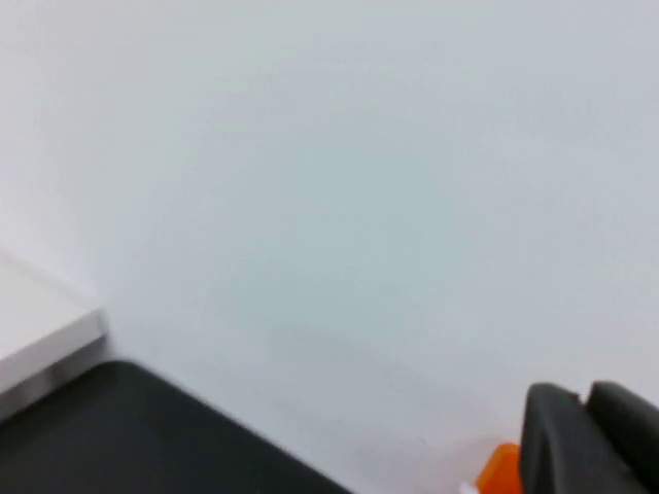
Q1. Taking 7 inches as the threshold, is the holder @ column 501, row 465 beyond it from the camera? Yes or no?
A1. Yes.

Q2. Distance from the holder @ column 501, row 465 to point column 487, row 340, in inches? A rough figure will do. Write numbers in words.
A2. Three inches.

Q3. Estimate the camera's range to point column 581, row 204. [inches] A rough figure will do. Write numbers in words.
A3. Eleven inches.

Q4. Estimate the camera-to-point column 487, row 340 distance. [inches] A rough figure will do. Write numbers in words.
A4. Thirteen inches.

